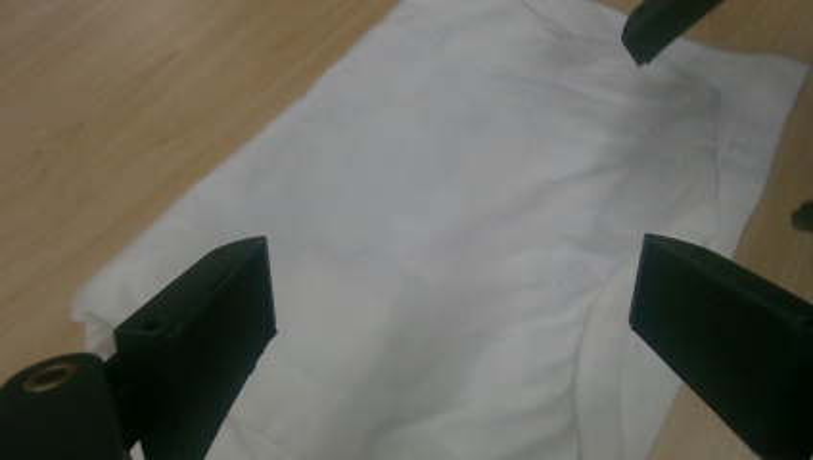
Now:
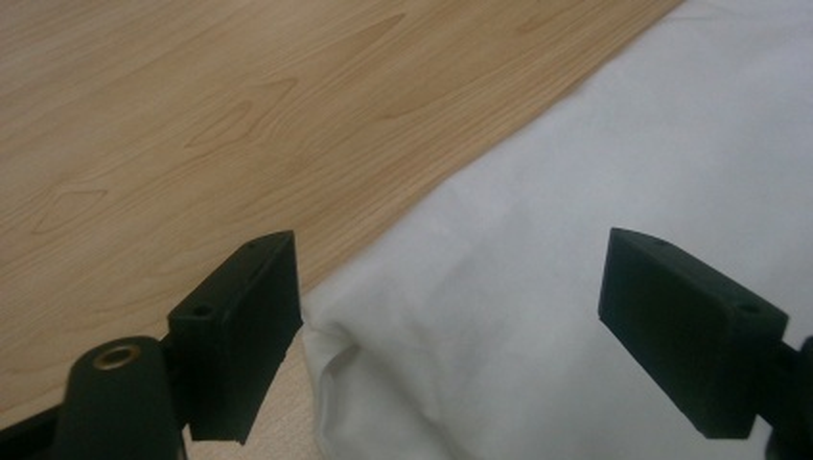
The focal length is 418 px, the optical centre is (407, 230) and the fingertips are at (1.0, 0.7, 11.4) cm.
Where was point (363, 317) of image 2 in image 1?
[117, 309]
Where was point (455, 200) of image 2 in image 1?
[198, 200]
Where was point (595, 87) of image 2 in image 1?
[318, 86]
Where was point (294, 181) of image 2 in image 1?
[81, 211]
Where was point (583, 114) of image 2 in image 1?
[312, 110]
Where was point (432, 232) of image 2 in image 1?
[179, 229]
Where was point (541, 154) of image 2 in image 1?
[277, 149]
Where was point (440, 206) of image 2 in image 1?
[185, 208]
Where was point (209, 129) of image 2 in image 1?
[4, 180]
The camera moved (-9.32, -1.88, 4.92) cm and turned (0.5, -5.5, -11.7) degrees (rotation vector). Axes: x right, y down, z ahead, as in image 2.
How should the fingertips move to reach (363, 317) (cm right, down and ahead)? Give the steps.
Same point in image 1: (117, 309)
Lens distortion: small
Without the rotation = (117, 309) rotated by (-0.5, 5.5, 11.7) degrees = (163, 255)
Parallax in x = 163 - 363 = -200 px
Pixels from centre = 163 - 407 = -244 px
Depth = (focal length · move right - pixels from centre · move ahead) / parallax = (418 · (-9.32) - (-244) · 4.92) / (-200) = (-3895.76 - (-1200.48)) / (-200) = -2695.28 / (-200) = 13.5 cm
Right of the camera = (x - centre x) · depth / focal length = (363 - 407) · 13.5 / 418 = -1.4 cm
Down from the camera = (y - centre y) · depth / focal length = (317 - 230) · 13.5 / 418 = 2.8 cm
Offset = (right, down, depth) - fingertips = (-1.4, 2.8, 13.5) - (1.0, 0.7, 11.4) = (-2.4, 2.1, 2.1) cm
Between the fingers? no
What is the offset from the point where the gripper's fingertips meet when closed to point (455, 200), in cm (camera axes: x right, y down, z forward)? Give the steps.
Same point in image 1: (198, 200)
Lens distortion: small
Without the rotation = (198, 200) rotated by (-0.5, 5.5, 11.7) degrees = (255, 169)
Parallax in x = 255 - 455 = -200 px
Pixels from centre = 255 - 407 = -152 px
Depth = (focal length · move right - pixels from centre · move ahead) / parallax = (418 · (-9.32) - (-152) · 4.92) / (-200) = (-3895.76 - (-747.84)) / (-200) = -3147.92 / (-200) = 15.7 cm
Right of the camera = (x - centre x) · depth / focal length = (455 - 407) · 15.7 / 418 = 1.8 cm
Down from the camera = (y - centre y) · depth / focal length = (200 - 230) · 15.7 / 418 = -1.1 cm
Offset = (right, down, depth) - fingertips = (1.8, -1.1, 15.7) - (1.0, 0.7, 11.4) = (0.8, -1.8, 4.3) cm
Between the fingers? no
